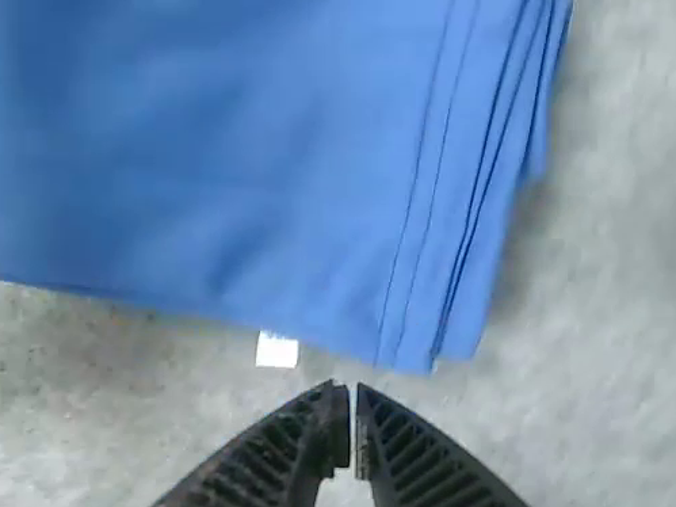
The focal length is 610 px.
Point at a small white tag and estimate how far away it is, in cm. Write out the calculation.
Location: (275, 351)
Edge pixels: (256, 348), (298, 351)
Apparent size = √((298 − 256)² + (351 − 348)²) = 42 px
True size ≈ 1.6 cm
Depth = focal length × true size ÷ apparent size = 610 × 1.6 ÷ 42 = 23.2 cm
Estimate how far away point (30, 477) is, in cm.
25.0
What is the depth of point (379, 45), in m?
0.19
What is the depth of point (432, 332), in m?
0.19
